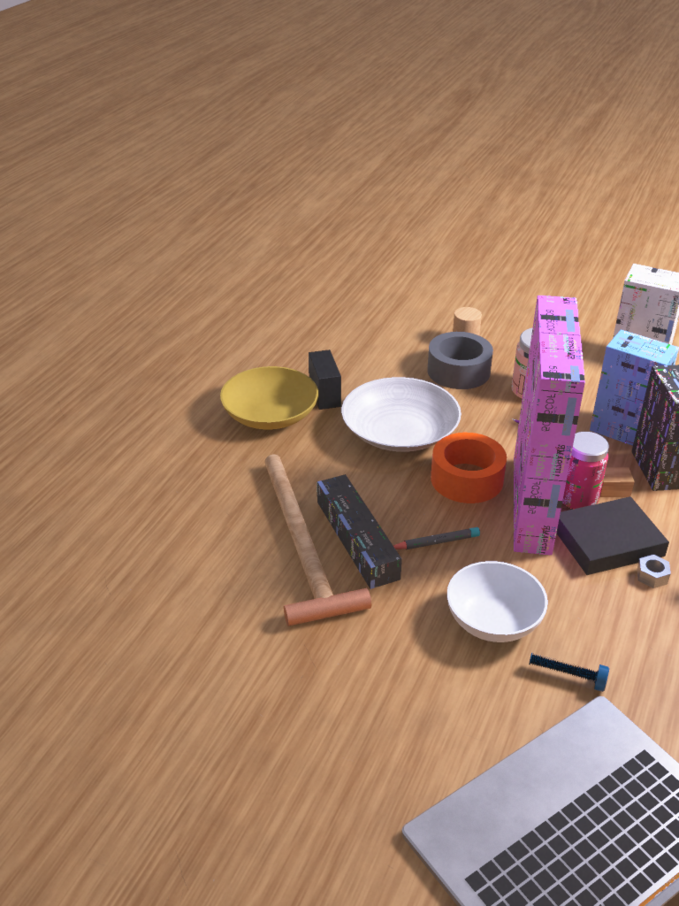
<question>I want to know how far the hammer @ x=309, y=560 is from the camera. (in cm) Digits only.</question>
<answer>130</answer>
<question>I want to know how far the box @ x=325, y=379 is from the camera. (in cm) Digits only.</question>
<answer>158</answer>
<question>Distance from camera to the spot at x=568, y=6 minus distance to the spot at x=644, y=287: what is it? (in cm) Digits only.</question>
<answer>202</answer>
